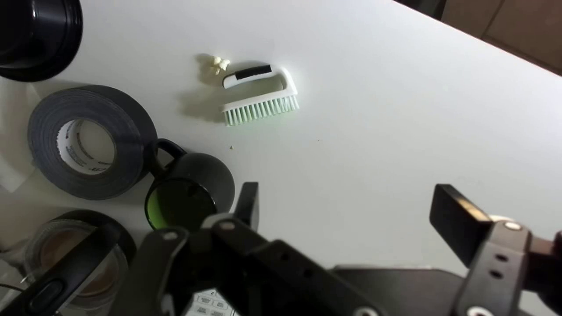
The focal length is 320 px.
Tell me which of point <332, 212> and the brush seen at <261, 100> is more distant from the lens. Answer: point <332, 212>
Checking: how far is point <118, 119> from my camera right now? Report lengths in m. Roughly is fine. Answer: 0.41
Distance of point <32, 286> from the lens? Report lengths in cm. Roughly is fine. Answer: 33
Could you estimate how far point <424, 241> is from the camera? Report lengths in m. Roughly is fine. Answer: 0.51
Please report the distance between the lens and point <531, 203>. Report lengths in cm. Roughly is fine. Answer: 48
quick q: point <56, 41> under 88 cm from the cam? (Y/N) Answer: Y
